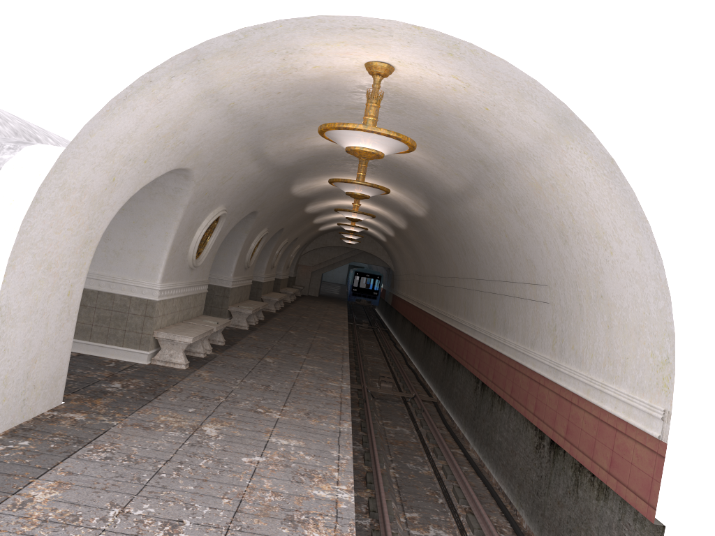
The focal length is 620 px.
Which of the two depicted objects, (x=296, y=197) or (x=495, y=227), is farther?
(x=296, y=197)

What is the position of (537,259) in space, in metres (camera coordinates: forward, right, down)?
(8.36, 2.44, -0.12)

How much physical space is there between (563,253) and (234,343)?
7.64 meters

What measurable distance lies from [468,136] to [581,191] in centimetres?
187

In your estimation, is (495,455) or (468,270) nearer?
(495,455)

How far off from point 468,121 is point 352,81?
1.39 m

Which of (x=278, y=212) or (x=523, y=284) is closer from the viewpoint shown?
(x=523, y=284)

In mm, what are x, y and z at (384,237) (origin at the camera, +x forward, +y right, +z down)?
(28330, 1230, -1390)

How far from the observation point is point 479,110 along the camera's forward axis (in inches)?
256

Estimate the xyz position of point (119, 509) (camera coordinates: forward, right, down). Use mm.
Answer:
(4346, -1674, 1698)

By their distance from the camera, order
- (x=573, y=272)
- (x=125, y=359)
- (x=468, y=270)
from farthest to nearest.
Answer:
1. (x=468, y=270)
2. (x=125, y=359)
3. (x=573, y=272)

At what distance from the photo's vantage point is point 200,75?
565cm

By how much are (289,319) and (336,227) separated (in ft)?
38.7

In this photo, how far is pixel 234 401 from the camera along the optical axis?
7992 millimetres

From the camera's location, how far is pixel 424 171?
1071 centimetres

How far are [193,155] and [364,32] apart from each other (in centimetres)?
312

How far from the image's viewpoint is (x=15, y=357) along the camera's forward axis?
546 centimetres

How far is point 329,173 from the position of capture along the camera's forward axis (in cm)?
1341

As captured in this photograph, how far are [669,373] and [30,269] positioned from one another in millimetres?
5543

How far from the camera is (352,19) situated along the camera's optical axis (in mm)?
5132

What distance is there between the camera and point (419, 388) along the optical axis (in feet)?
56.8

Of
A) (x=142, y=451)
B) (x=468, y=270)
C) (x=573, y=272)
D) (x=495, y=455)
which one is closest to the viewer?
(x=142, y=451)

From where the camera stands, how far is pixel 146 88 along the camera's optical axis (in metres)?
5.28
